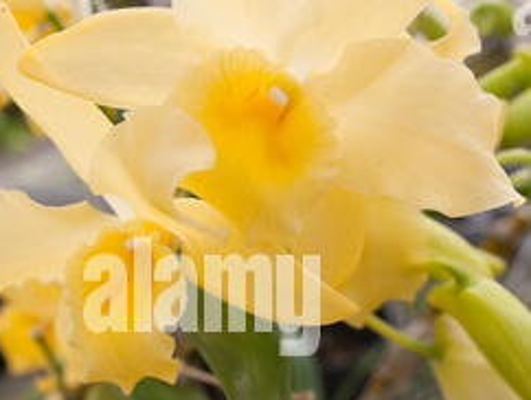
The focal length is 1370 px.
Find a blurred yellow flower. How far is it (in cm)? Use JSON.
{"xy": [71, 240], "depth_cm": 33.4}
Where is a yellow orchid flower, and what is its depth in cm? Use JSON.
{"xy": [292, 69], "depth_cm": 32.5}
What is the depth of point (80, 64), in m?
0.30
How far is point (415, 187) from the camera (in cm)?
30.7
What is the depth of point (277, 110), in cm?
31.7
